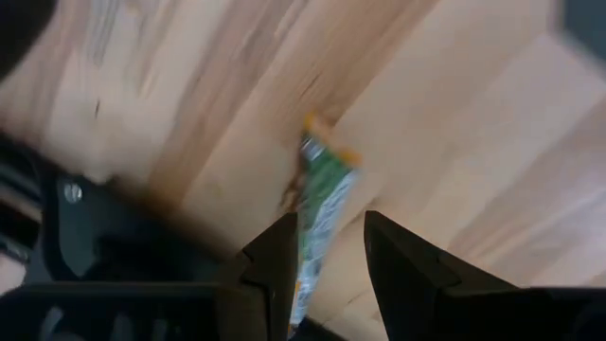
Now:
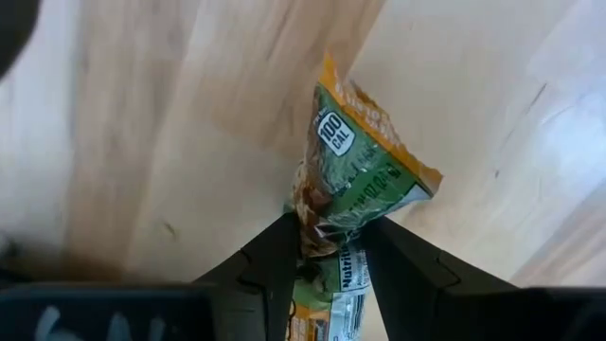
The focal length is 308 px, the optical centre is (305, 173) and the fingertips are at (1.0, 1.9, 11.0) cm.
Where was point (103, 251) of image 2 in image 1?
[168, 193]
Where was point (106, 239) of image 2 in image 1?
[172, 187]
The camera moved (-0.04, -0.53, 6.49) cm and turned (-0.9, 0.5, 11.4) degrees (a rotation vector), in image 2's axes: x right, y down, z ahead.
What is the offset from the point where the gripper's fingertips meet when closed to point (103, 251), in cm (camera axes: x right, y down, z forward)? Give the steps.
Same point in image 1: (168, 193)
Lens distortion: small
Without the rotation = (168, 193) rotated by (0.9, -0.5, -11.4) degrees = (171, 215)
Shift in x = 171 − 103 = 68 px
Pixels from centre = 171 − 305 = -134 px
Depth = (focal length × move right − pixels from centre × move ahead) ÷ shift = (308 × (-0.04) − (-134) × 6.49) ÷ 68 = (-12.32 − (-869.66)) ÷ 68 = 857.34 ÷ 68 = 12.6 cm
Right of the camera = (x − centre x) × depth ÷ focal length = (103 − 305) × 12.6 ÷ 308 = -8.3 cm
Down from the camera = (y − centre y) × depth ÷ focal length = (251 − 173) × 12.6 ÷ 308 = 3.2 cm
From the fingertips = (right, down, depth) − fingertips = (-8.3, 3.2, 12.6) − (1.0, 1.9, 11.0) = (-9.3, 1.3, 1.6) cm
If I closed now, would that point be between the fingertips? no
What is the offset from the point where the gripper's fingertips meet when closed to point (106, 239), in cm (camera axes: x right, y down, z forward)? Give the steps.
Same point in image 1: (172, 187)
Lens distortion: small
Without the rotation = (172, 187) rotated by (0.9, -0.5, -11.4) degrees = (174, 209)
Shift in x = 174 − 106 = 68 px
Pixels from centre = 174 − 305 = -131 px
Depth = (focal length × move right − pixels from centre × move ahead) ÷ shift = (308 × (-0.04) − (-131) × 6.49) ÷ 68 = (-12.32 − (-850.19)) ÷ 68 = 837.87 ÷ 68 = 12.3 cm
Right of the camera = (x − centre x) × depth ÷ focal length = (106 − 305) × 12.3 ÷ 308 = -7.9 cm
Down from the camera = (y − centre y) × depth ÷ focal length = (239 − 173) × 12.3 ÷ 308 = 2.6 cm
From the fingertips = (right, down, depth) − fingertips = (-7.9, 2.6, 12.3) − (1.0, 1.9, 11.0) = (-8.9, 0.7, 1.3) cm
If I closed now, would that point be between the fingertips? no
